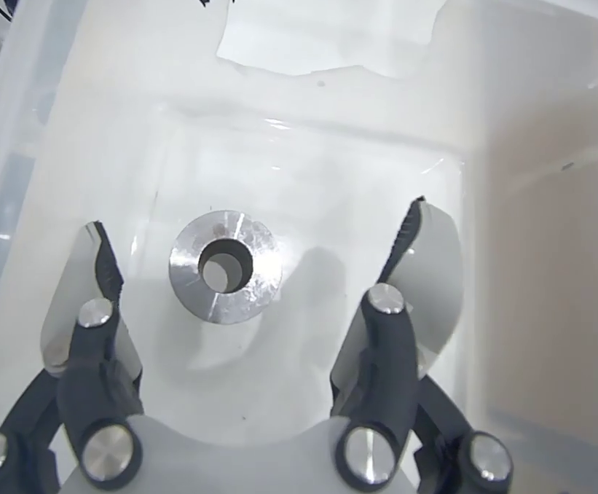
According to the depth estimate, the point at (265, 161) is 175 mm from the camera.
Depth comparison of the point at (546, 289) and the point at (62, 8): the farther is the point at (546, 289).
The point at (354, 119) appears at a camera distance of 177 mm.
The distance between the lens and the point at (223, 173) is 170 mm.
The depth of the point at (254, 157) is 174 mm.
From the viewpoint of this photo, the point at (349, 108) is 168 mm away.
